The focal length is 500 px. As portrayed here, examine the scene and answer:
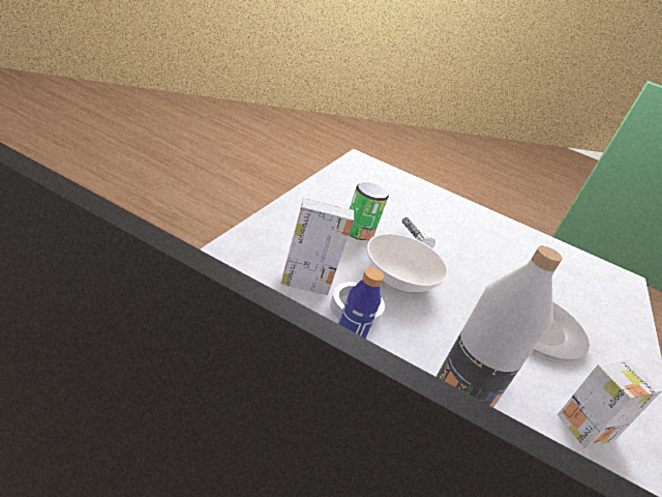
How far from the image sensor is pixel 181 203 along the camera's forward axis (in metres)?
2.23

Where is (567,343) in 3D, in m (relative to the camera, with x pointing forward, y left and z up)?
(0.982, -0.465, -0.186)

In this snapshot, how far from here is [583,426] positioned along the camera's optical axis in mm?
775

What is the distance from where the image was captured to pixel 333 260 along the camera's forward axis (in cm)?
87.0

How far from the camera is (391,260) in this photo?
1.06m

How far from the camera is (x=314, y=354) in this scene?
0.31 meters

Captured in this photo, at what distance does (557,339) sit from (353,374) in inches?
32.04

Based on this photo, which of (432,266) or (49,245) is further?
(432,266)

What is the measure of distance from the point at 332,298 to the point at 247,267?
0.17m

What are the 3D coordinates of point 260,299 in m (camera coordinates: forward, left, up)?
(0.321, 0.046, -0.033)

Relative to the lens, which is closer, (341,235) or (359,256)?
(341,235)

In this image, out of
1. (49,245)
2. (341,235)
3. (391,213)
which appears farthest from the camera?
(391,213)

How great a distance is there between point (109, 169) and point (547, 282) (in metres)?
2.18

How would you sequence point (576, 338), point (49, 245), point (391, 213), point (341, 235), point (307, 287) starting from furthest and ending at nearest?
point (391, 213), point (576, 338), point (307, 287), point (341, 235), point (49, 245)

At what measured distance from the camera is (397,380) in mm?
295

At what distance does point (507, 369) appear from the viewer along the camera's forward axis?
2.067 feet

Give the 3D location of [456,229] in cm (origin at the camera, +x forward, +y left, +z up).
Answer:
(127.4, -32.1, 4.9)

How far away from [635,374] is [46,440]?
80.0 cm

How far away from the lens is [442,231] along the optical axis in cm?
124.4

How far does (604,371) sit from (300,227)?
51.6 centimetres

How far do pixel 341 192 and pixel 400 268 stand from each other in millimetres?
317

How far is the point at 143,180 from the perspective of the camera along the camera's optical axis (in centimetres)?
230.5

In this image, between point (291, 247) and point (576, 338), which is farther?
point (576, 338)
